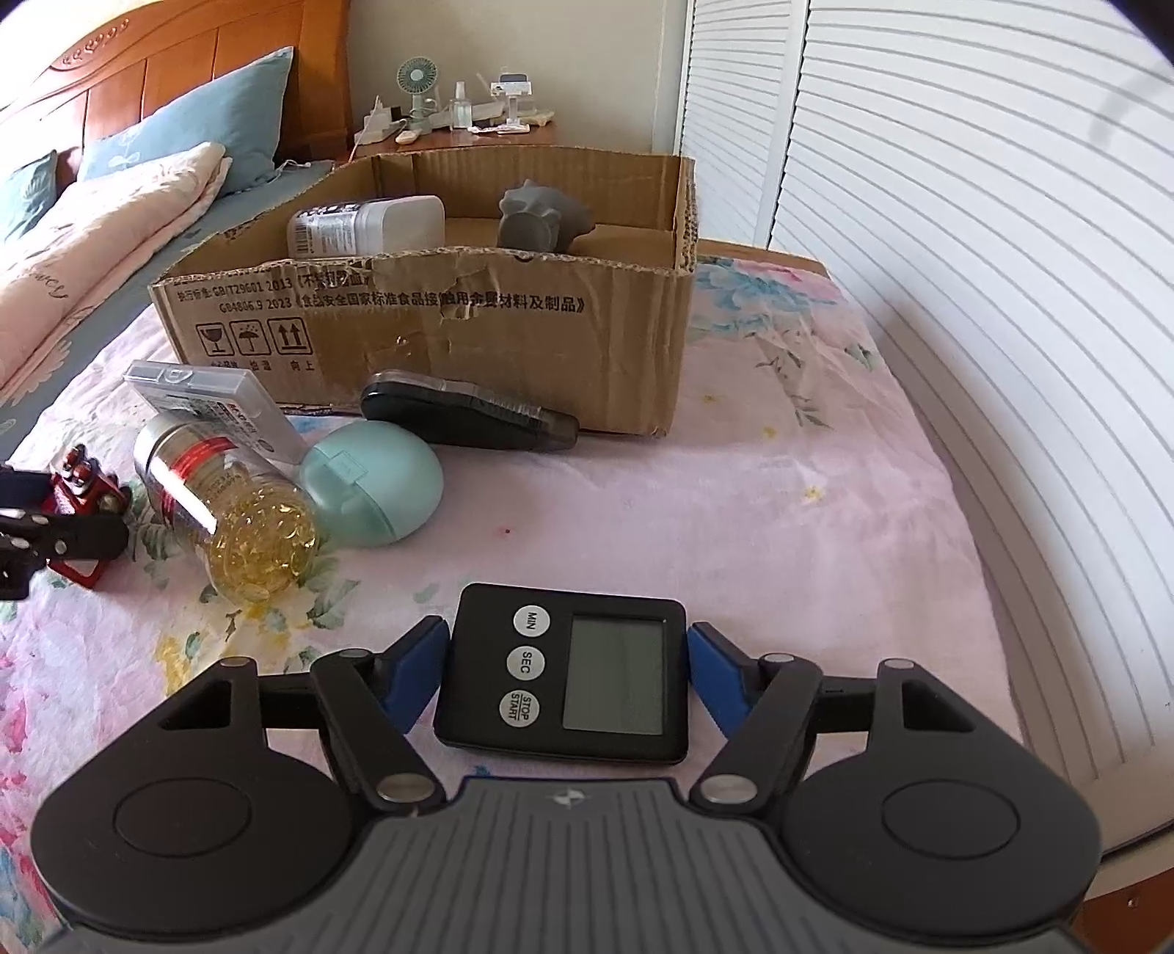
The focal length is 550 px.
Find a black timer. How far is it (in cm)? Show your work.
Location: (552, 674)
Endpoints: (445, 664), (686, 685)
Size in the image = sqrt((686 - 445)^2 + (685 - 664)^2) = 242 px
Real size ≈ 5.9 cm
Distance from the camera = focal length * real size / size in the image = 550 * 5.9 / 242 = 13.4 cm
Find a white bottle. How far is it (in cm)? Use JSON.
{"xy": [462, 111], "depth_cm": 101.9}
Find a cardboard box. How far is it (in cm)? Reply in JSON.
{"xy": [580, 332], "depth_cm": 18.7}
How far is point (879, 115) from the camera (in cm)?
36.6
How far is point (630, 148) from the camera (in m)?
1.261
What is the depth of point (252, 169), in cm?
86.8
